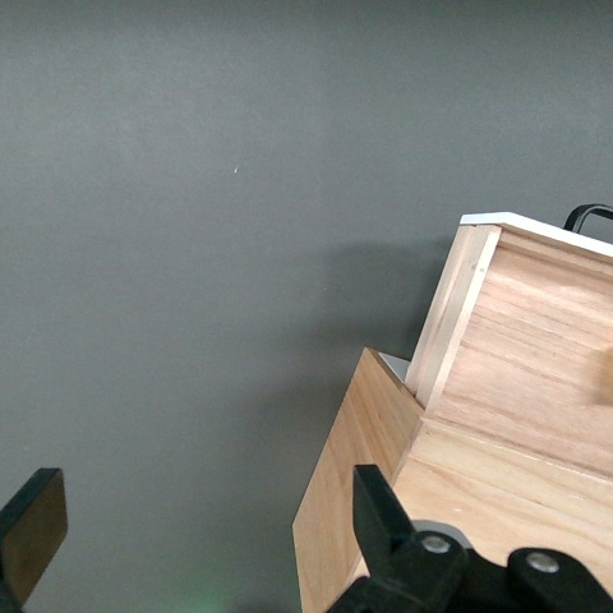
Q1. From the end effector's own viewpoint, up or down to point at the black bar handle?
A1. up

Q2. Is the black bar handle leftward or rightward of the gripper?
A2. right

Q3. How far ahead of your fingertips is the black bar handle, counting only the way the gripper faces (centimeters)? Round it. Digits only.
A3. 26

